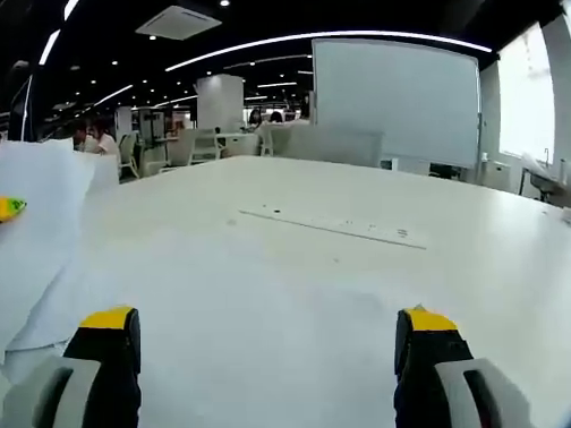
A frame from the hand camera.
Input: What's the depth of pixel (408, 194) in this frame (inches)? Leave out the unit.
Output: 20.8
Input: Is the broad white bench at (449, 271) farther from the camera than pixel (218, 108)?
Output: No.
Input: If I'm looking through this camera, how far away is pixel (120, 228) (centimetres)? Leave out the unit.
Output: 31.8
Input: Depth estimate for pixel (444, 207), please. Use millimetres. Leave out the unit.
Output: 439
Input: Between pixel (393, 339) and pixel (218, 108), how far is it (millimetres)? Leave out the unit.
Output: 5025
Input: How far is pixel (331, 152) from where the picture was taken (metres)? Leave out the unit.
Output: 1.013
